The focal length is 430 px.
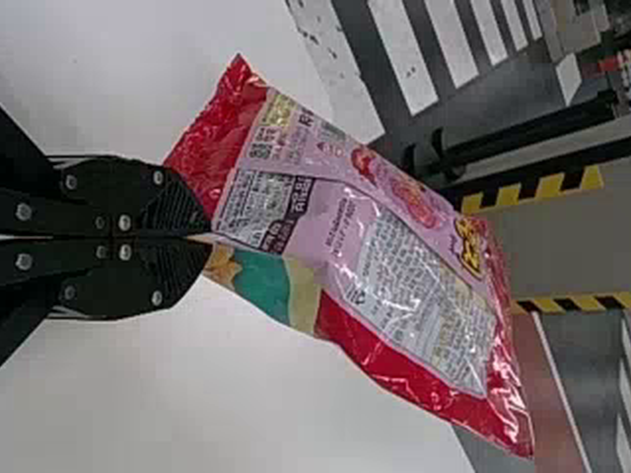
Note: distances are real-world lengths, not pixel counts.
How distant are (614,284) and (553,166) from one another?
1112mm

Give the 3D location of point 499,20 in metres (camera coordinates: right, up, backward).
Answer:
(1.707, 2.000, -3.822)

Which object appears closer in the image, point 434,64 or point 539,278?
point 539,278

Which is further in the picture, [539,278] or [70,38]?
[539,278]

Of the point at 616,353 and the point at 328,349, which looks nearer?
the point at 328,349

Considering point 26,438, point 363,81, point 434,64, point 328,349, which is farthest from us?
point 434,64

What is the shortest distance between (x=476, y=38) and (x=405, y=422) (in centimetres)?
340.4

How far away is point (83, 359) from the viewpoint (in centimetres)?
32.6

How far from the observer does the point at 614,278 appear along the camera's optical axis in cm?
186.2

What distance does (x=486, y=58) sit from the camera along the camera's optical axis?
3331 mm

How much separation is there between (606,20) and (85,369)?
820.4 centimetres

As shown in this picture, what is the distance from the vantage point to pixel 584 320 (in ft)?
14.370

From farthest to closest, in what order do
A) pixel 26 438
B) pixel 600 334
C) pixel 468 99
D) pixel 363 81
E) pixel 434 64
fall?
1. pixel 600 334
2. pixel 468 99
3. pixel 434 64
4. pixel 363 81
5. pixel 26 438

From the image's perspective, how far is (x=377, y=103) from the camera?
203.9cm

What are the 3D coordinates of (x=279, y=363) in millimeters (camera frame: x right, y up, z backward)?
(-37, -134, -453)

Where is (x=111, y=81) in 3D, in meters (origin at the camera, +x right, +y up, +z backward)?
(-0.154, 0.118, -0.334)

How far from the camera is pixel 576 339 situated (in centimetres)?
398.7

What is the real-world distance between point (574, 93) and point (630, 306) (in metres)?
5.475

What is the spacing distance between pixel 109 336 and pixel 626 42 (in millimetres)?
13972

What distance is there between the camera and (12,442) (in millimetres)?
288

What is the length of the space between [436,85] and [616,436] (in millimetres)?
4577

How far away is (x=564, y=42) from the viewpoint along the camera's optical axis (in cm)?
522.3

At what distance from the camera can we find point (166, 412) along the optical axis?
362 millimetres
